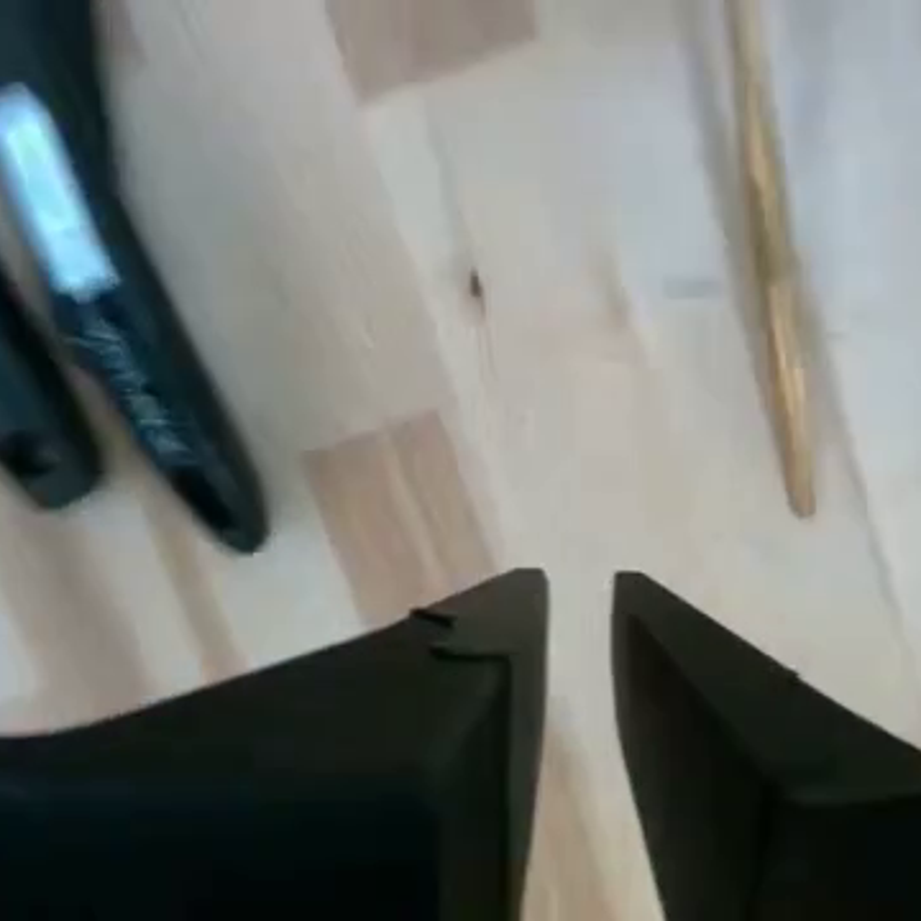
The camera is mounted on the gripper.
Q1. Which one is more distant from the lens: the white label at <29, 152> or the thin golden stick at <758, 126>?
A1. The thin golden stick.

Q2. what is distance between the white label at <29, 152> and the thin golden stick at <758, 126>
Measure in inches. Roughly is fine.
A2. 6 inches.

